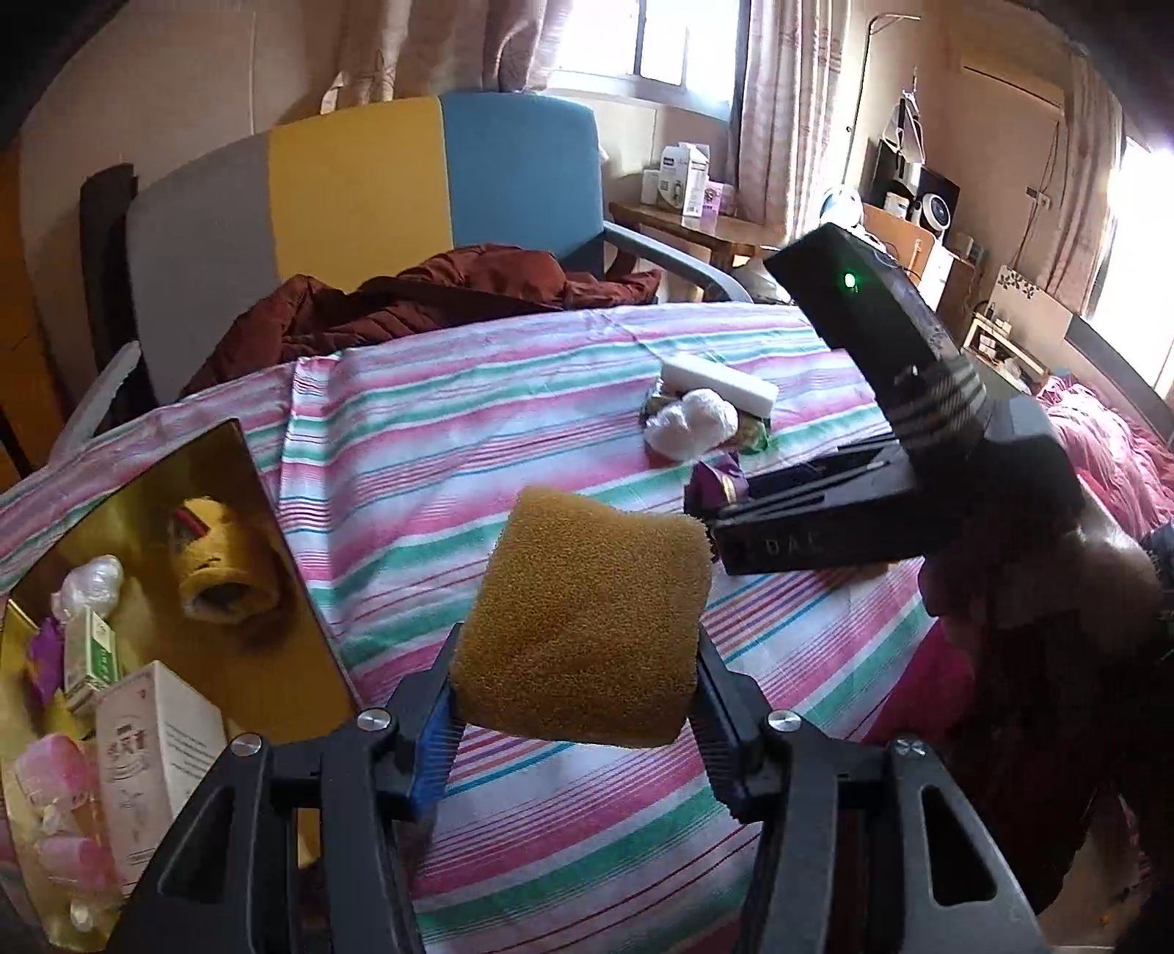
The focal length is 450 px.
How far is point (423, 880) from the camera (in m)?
0.127
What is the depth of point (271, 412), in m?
0.329
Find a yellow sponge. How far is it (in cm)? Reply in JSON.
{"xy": [577, 643], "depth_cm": 9.3}
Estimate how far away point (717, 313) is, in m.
0.547
